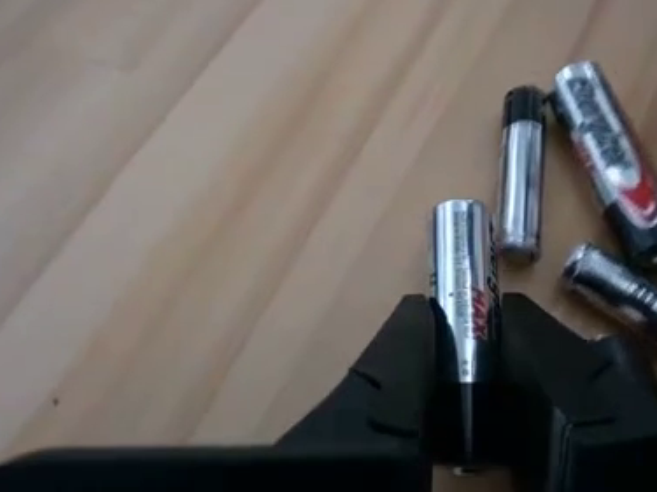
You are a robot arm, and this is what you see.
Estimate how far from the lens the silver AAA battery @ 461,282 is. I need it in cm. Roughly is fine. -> 10 cm.
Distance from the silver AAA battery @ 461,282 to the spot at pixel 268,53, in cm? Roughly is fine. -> 10 cm.
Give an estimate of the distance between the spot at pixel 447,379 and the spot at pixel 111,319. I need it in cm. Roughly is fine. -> 8 cm.
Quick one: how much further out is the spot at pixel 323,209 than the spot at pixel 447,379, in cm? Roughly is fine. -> 4 cm.
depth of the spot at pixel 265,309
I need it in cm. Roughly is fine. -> 13 cm.
